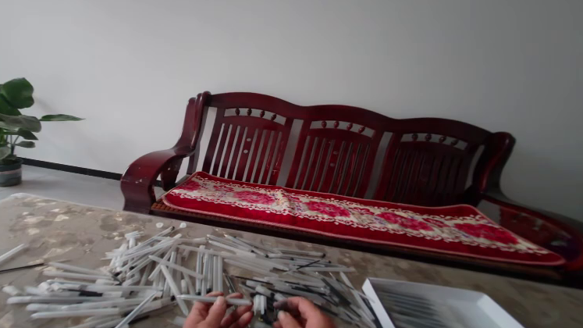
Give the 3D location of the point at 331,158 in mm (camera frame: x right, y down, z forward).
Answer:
(215, -42, 1456)

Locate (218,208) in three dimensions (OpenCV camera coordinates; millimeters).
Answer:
(-287, 230, 938)

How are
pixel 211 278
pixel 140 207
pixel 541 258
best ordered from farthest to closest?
pixel 541 258 → pixel 140 207 → pixel 211 278

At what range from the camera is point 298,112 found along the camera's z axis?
1.408 m

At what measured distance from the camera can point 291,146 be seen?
141.6 cm

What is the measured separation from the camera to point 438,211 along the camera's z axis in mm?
1553

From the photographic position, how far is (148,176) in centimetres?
85.0

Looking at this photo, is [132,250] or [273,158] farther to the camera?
[273,158]

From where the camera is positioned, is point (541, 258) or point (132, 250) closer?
point (132, 250)

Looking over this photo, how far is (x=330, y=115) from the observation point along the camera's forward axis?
4.726 feet

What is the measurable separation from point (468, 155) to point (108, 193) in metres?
2.286

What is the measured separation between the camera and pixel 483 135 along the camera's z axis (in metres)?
1.519

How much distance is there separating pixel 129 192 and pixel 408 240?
110.1 centimetres

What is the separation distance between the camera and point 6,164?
1.222 m

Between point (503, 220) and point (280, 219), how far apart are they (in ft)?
3.916

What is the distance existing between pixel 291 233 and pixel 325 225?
0.521 ft

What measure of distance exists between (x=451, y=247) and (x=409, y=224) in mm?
184

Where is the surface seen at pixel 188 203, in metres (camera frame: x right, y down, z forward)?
(-0.410, 0.210, 0.931)

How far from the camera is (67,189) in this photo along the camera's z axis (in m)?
1.436

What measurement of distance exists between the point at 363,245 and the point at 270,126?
870mm

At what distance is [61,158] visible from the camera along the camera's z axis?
1.328 meters

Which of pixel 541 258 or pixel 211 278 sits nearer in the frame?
pixel 211 278

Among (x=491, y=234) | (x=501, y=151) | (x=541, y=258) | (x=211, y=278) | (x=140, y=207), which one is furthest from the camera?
(x=501, y=151)
